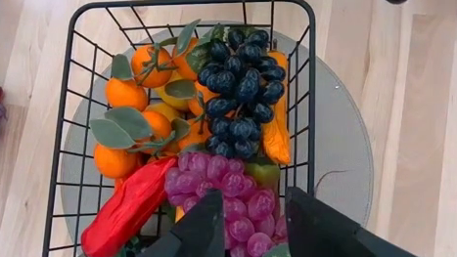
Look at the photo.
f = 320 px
Input: If the robot's leftward approach in the camera view was meant to end in line with the red pepper at (122, 216), which error did it make, overshot or stopped short?
Output: stopped short
Input: Does the left half of the photo contain more or less of the red pepper at (122, 216) than the right half?
Output: more
